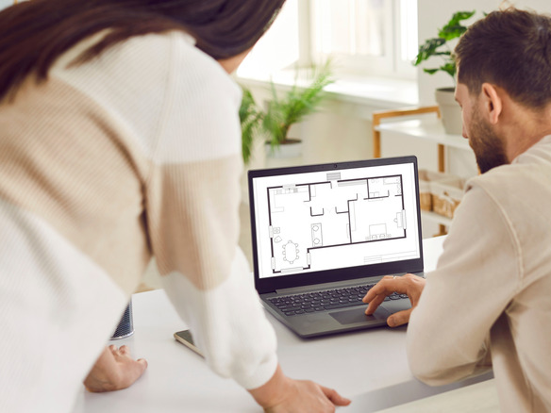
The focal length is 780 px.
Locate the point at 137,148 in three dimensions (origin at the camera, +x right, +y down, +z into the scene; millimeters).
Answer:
(-135, -57, 766)

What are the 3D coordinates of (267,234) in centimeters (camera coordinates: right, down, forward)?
(-2, 6, 165)

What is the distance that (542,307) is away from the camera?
1.10 m

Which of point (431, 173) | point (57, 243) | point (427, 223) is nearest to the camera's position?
point (57, 243)

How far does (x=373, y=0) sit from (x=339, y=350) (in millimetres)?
4083

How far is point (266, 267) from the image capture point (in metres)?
1.66

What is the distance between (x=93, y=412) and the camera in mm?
1193

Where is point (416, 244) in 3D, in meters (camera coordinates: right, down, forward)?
(0.32, 0.09, 1.76)

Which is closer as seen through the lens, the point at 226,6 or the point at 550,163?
the point at 226,6

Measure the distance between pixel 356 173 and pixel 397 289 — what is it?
31cm

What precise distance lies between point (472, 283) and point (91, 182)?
597mm

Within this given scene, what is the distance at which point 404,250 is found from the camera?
68.7 inches

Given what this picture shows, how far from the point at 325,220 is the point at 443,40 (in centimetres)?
187

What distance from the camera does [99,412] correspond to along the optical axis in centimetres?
119

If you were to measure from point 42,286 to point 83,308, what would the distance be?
0.05 meters

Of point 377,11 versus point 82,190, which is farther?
point 377,11

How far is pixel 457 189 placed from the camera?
3.25 meters

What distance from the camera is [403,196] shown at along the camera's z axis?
1.73m

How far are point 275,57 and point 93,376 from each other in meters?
4.95

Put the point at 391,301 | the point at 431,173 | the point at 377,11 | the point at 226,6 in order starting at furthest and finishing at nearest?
the point at 377,11
the point at 431,173
the point at 391,301
the point at 226,6

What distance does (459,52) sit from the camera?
1.33 meters

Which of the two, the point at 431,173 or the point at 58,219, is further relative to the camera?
the point at 431,173

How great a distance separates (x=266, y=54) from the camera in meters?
5.98
